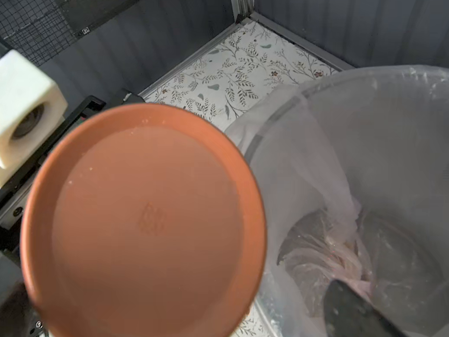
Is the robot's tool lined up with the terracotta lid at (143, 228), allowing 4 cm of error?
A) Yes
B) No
A)
